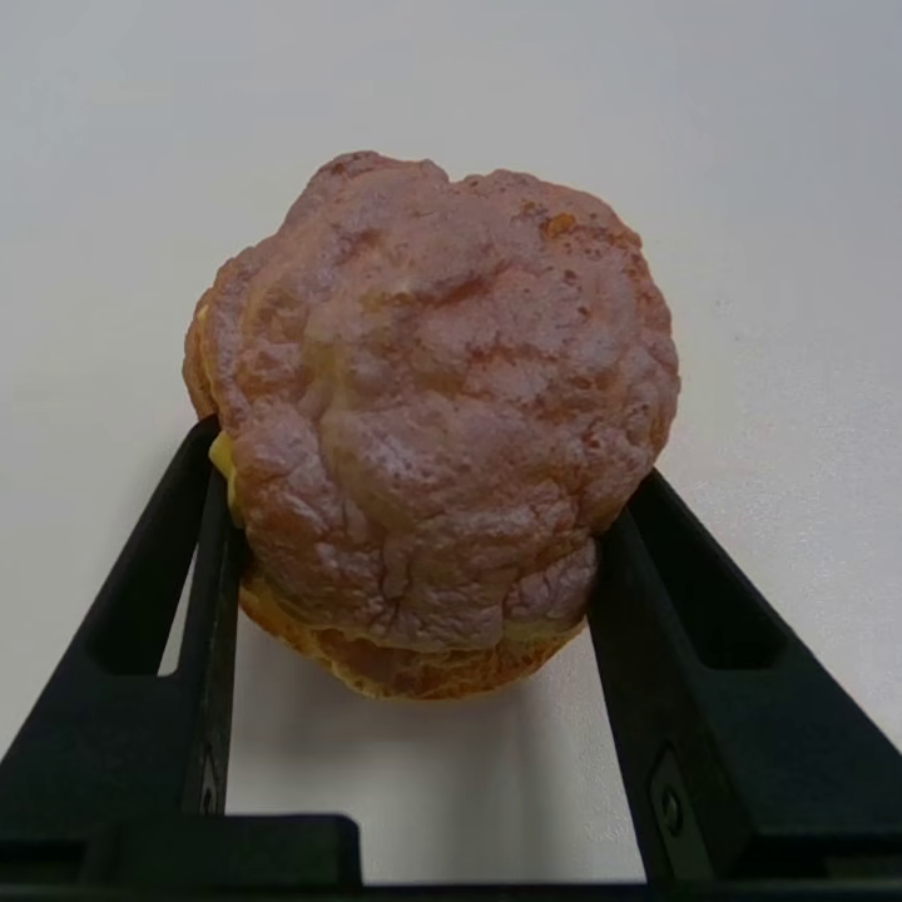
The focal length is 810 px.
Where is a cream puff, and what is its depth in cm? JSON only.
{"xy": [427, 414], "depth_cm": 9.7}
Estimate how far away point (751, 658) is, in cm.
9.3
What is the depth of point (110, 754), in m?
0.079
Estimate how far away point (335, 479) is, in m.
0.101
